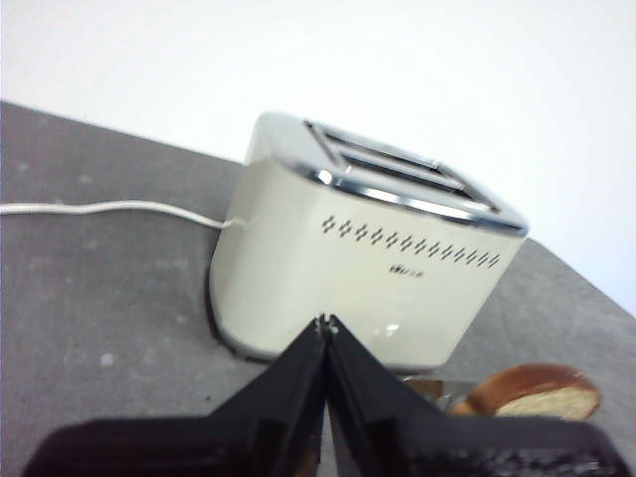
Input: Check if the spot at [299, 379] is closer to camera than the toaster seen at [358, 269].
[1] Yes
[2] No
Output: [1] Yes
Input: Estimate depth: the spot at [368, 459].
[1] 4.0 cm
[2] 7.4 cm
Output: [2] 7.4 cm
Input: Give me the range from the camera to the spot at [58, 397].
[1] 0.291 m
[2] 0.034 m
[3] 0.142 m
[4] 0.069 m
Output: [1] 0.291 m
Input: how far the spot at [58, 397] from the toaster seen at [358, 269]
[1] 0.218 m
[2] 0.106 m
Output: [1] 0.218 m
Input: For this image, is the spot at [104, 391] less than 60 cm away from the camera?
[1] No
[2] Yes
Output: [2] Yes
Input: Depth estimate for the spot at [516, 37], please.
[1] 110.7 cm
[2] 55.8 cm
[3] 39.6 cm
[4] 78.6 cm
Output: [4] 78.6 cm
